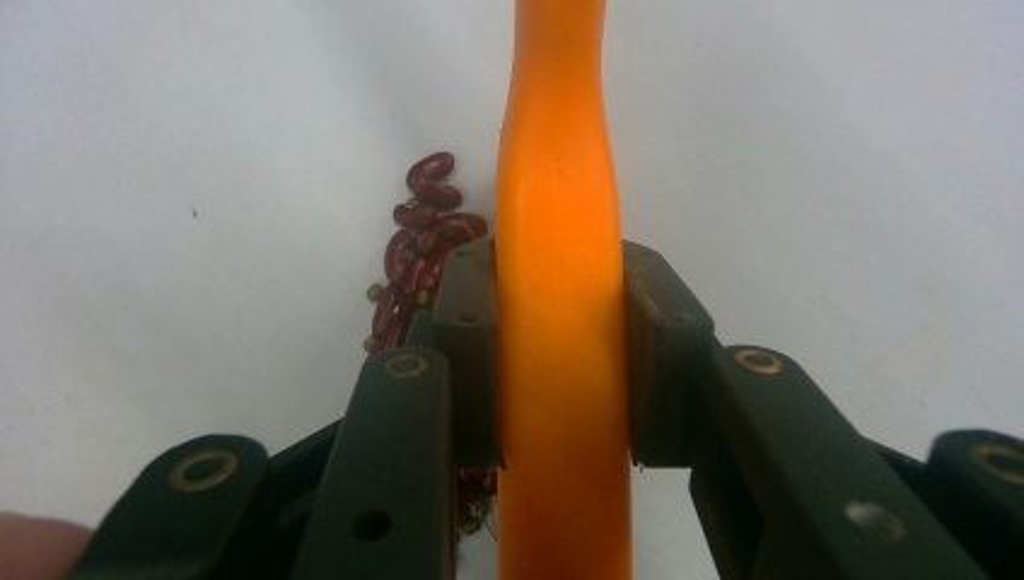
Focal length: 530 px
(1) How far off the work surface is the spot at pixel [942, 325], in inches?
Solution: 0.0
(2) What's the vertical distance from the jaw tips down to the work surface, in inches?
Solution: 2.0
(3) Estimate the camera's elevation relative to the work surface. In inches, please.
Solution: 6.4
